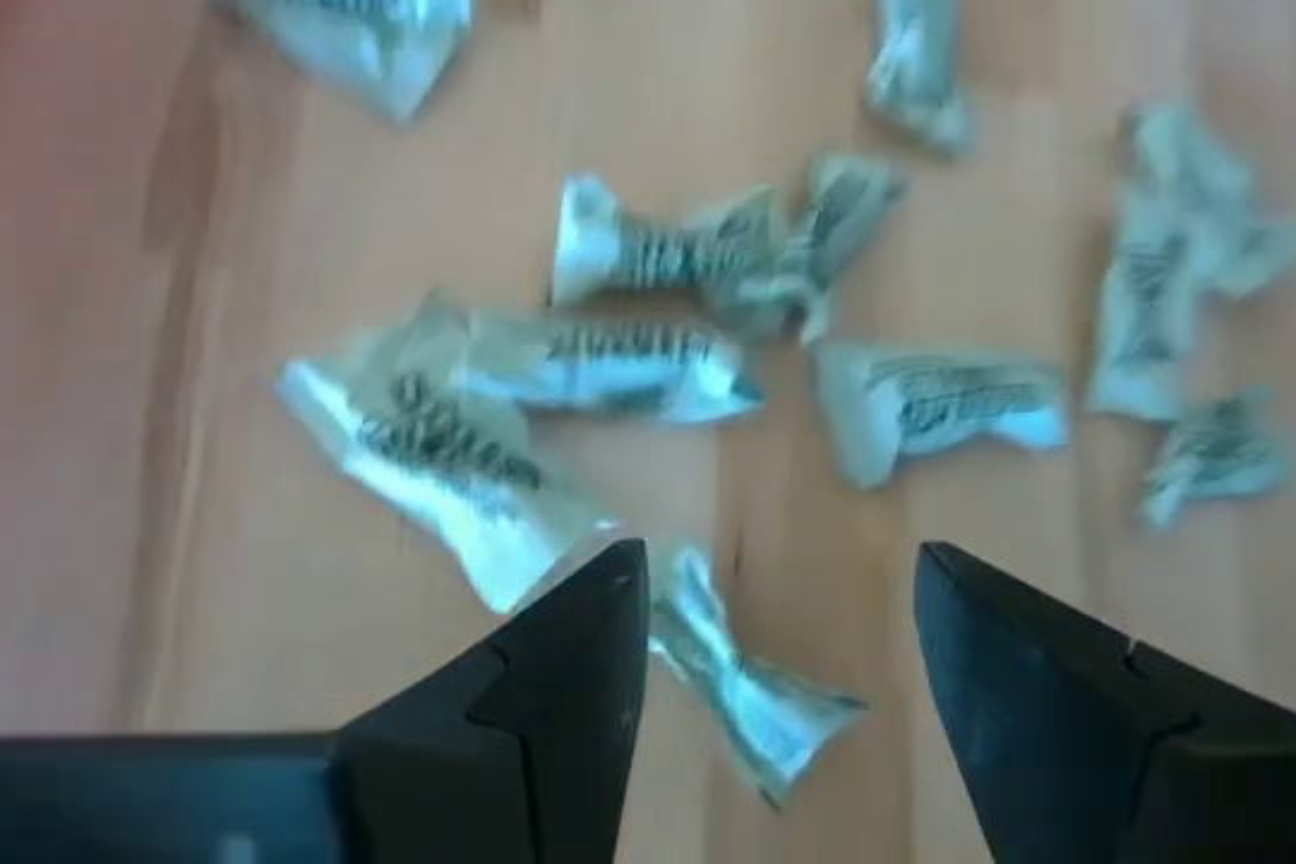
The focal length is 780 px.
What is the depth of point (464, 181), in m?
0.157
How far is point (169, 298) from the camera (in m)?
0.139
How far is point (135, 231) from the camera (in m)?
0.140
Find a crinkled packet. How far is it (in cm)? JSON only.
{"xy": [913, 399], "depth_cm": 16.1}
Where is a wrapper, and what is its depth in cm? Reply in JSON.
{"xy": [1222, 459], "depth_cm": 18.4}
